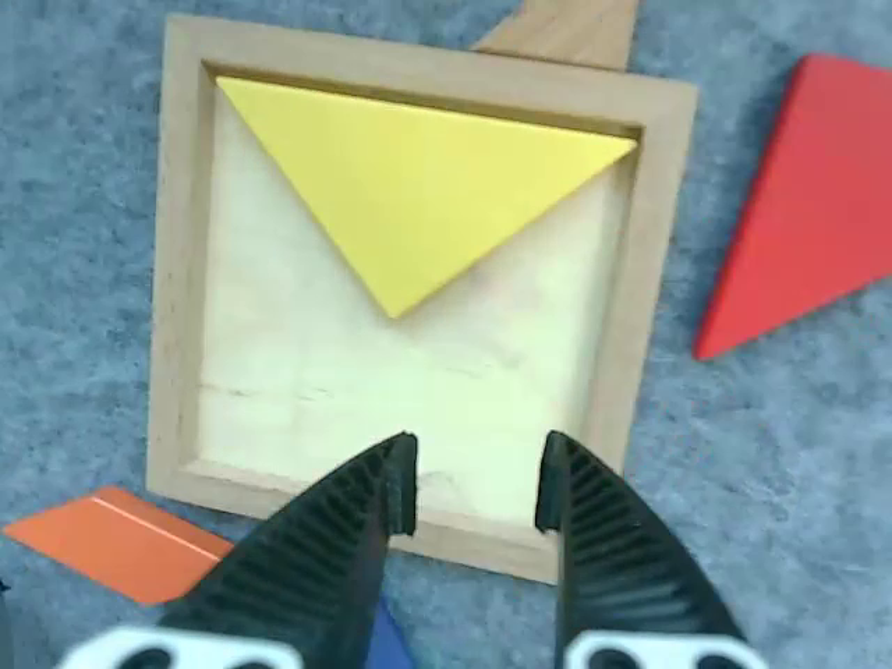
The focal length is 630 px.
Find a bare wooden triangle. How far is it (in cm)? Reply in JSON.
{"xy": [570, 28], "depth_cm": 13.4}
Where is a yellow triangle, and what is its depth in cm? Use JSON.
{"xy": [420, 183], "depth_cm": 14.3}
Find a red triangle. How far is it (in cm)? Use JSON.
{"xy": [816, 195], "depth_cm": 13.2}
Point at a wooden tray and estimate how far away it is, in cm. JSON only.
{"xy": [644, 279], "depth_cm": 14.0}
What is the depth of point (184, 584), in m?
0.17
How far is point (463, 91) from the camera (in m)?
0.14
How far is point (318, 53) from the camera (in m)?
0.14
